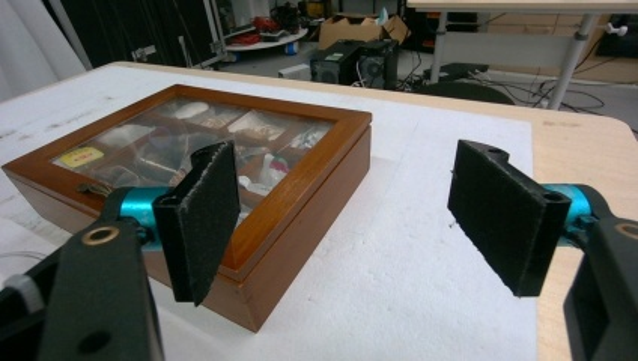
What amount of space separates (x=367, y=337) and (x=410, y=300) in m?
0.039

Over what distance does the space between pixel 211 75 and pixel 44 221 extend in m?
0.417

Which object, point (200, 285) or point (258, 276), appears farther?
point (258, 276)

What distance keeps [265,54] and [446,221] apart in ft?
10.185

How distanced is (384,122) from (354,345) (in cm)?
28.3

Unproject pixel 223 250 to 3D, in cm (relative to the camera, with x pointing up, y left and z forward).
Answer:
(-2.1, 2.8, 9.8)

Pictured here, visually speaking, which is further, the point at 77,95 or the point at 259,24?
the point at 259,24

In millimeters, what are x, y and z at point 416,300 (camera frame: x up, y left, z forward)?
(-79, -64, 215)

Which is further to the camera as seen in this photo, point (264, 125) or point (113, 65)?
point (113, 65)

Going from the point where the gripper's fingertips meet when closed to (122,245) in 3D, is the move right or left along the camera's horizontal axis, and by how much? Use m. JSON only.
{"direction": "left", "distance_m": 0.048}

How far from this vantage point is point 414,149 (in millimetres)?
359

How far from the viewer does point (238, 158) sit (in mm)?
273

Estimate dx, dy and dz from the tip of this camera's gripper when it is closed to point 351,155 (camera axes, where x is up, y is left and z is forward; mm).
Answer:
(30, -19, 164)

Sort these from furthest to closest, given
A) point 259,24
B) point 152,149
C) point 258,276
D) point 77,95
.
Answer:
point 259,24
point 77,95
point 152,149
point 258,276

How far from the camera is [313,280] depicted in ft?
0.766

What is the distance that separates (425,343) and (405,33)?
104.29 inches

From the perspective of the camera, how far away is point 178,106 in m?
0.363

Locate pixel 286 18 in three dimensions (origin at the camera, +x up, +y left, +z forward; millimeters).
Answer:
(1560, 304, 3126)

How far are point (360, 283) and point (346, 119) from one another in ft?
0.478

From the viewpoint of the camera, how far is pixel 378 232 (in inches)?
10.48

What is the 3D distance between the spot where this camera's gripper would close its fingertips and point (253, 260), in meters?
0.090

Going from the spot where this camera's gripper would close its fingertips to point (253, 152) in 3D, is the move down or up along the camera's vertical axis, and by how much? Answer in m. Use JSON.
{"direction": "up", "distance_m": 0.032}

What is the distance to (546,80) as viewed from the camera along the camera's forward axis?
2107mm

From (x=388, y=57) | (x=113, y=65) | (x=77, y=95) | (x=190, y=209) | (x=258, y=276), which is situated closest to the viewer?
(x=190, y=209)

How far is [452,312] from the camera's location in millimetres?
206

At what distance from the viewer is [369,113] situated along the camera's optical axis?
302 mm

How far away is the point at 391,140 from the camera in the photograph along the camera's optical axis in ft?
1.239
